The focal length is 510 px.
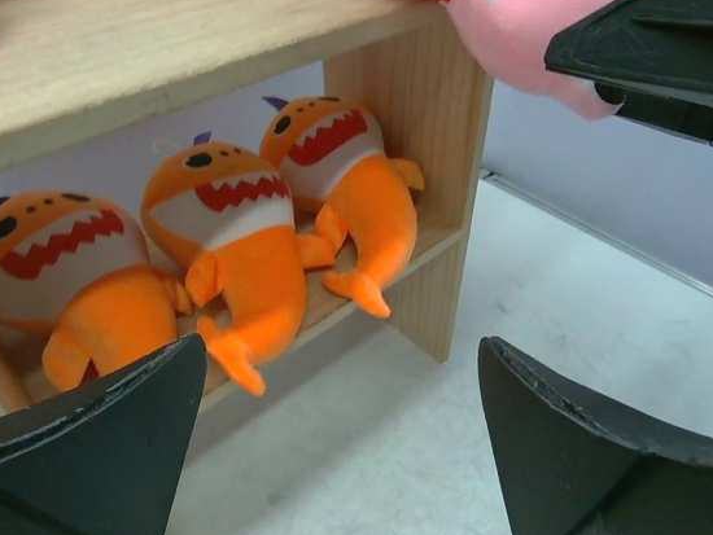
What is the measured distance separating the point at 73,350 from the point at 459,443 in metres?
0.40

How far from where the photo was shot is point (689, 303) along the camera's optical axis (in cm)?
69.5

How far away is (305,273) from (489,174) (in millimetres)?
656

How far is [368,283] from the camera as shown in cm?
40.4

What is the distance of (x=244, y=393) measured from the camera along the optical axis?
0.61 meters

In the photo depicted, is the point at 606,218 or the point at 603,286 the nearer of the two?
the point at 603,286

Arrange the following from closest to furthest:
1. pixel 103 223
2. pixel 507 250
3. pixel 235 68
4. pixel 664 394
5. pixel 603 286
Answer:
pixel 235 68 → pixel 103 223 → pixel 664 394 → pixel 603 286 → pixel 507 250

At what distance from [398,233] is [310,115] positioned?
0.13 m

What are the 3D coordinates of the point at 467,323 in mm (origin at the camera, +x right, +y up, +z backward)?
(148, -75, -679)

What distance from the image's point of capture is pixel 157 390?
0.371 feet

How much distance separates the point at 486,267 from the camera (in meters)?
0.76

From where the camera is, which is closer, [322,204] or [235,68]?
[235,68]

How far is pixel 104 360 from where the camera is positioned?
32.5 centimetres

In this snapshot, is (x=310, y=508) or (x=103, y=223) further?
(x=310, y=508)

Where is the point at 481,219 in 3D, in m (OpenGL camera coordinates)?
(0.207, 0.079, -0.845)

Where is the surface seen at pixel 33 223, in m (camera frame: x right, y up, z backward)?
(-0.222, 0.030, -0.349)

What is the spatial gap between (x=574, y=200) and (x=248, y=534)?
0.73 meters

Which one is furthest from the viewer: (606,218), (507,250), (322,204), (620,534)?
(606,218)

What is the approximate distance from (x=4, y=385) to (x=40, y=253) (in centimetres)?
9.2

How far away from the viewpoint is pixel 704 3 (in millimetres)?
192

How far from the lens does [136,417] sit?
0.10 metres

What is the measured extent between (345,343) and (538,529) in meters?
0.57

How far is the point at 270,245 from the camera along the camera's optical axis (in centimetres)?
38.2
